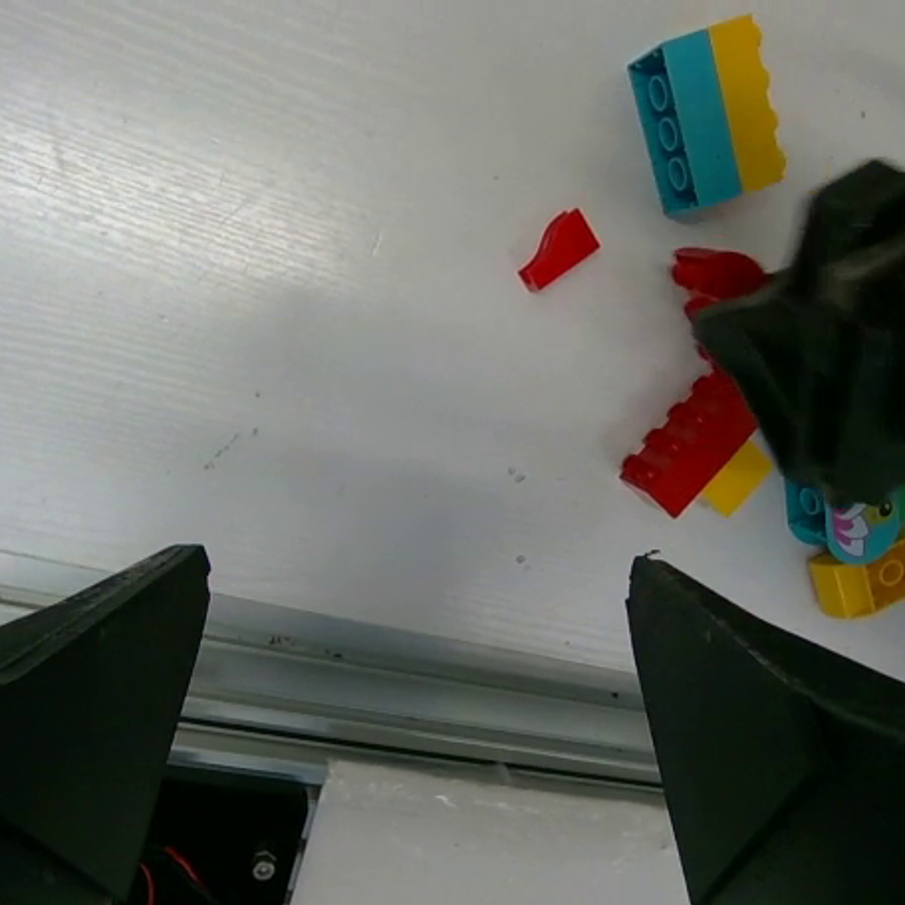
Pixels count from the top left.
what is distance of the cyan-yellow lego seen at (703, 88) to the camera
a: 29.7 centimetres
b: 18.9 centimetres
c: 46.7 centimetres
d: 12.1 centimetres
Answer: a
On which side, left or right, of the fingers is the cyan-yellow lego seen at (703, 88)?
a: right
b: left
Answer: a
